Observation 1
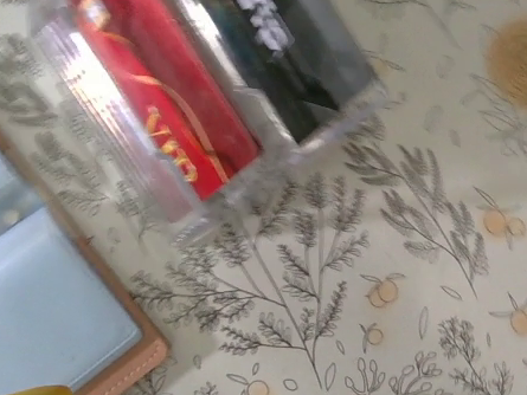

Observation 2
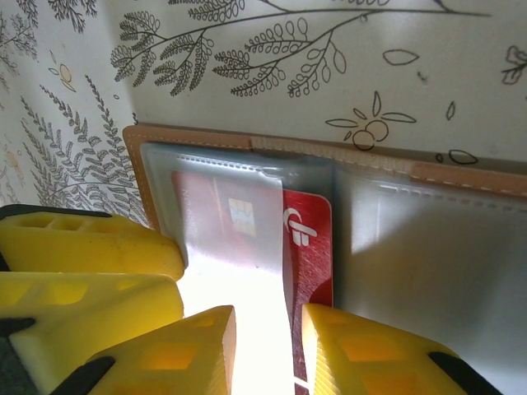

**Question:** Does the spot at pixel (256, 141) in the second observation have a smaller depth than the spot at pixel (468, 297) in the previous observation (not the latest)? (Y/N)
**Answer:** Y

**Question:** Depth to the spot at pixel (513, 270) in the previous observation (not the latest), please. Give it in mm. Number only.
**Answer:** 202

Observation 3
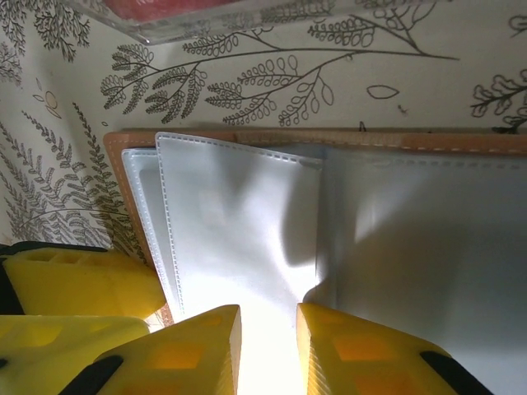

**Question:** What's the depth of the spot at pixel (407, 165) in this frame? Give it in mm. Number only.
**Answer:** 70

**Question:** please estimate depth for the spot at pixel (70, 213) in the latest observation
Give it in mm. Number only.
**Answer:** 164

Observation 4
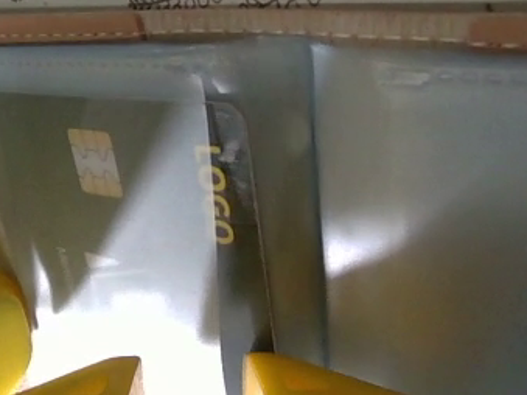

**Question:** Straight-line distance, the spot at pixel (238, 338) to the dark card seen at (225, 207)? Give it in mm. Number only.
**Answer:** 24

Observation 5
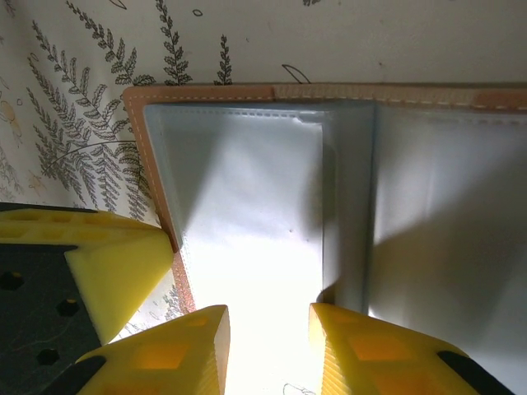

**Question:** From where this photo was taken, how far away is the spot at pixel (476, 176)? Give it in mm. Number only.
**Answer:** 61

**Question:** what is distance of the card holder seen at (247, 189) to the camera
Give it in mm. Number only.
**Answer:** 87

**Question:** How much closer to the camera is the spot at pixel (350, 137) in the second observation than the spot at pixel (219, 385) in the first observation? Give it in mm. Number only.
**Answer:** 111

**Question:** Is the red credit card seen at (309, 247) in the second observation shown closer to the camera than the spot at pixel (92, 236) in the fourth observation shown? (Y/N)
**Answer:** Y

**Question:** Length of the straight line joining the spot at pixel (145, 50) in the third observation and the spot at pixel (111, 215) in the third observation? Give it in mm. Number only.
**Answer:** 77

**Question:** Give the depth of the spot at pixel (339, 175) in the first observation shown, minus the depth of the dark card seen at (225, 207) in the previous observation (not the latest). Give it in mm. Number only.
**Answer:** 111

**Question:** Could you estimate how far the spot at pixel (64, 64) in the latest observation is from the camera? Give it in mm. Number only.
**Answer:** 128

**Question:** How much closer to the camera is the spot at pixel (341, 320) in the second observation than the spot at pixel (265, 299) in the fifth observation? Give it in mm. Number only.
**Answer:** 29

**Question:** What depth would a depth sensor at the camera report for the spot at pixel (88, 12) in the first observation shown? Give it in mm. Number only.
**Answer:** 169

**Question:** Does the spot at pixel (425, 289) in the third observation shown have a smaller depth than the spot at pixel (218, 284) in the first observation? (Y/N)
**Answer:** Y

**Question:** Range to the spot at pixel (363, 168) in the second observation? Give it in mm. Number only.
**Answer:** 76

